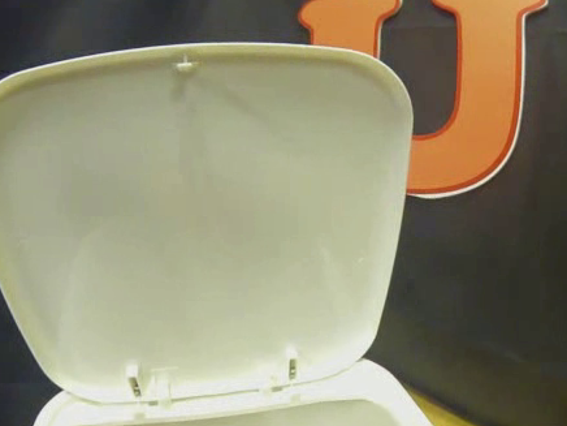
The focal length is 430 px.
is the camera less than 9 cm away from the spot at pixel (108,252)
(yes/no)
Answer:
No
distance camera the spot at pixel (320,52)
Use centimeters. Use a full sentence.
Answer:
The distance from the camera to the spot at pixel (320,52) is 17.0 cm.
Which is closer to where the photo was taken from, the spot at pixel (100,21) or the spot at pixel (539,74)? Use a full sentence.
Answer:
In this photo, of the spot at pixel (100,21) and the spot at pixel (539,74), the one closer to the camera is the spot at pixel (539,74).
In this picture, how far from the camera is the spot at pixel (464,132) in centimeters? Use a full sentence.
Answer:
By my estimate, the spot at pixel (464,132) is 39.8 cm from the camera.
